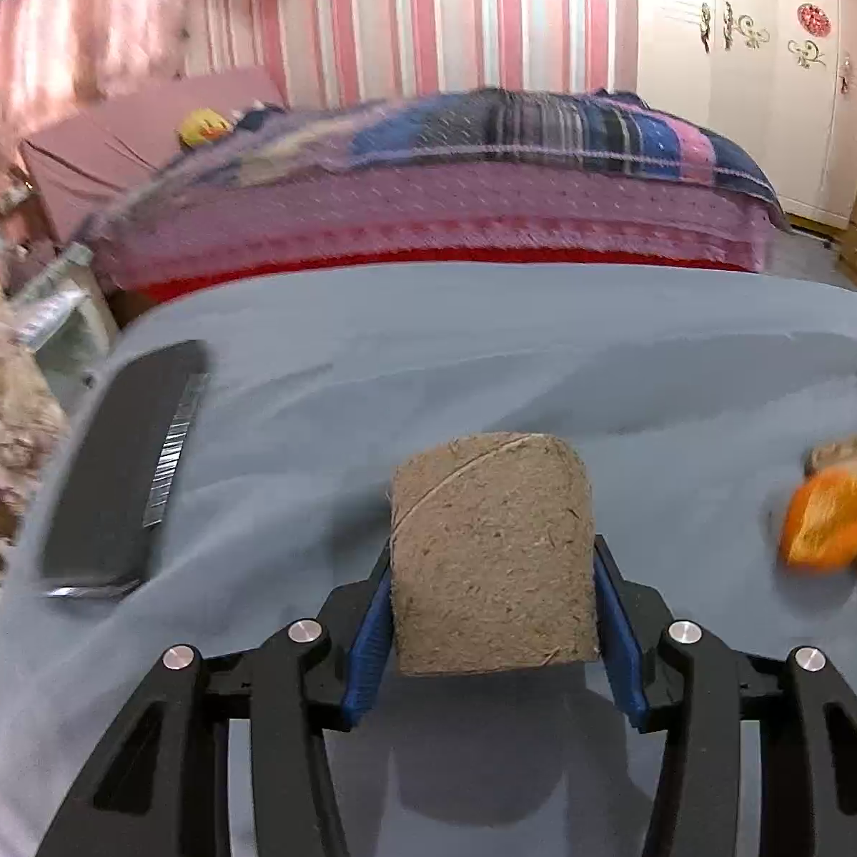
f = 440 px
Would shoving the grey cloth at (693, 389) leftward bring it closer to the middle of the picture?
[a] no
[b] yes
[b] yes
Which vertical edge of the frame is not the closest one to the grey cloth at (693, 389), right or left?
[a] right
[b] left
[b] left
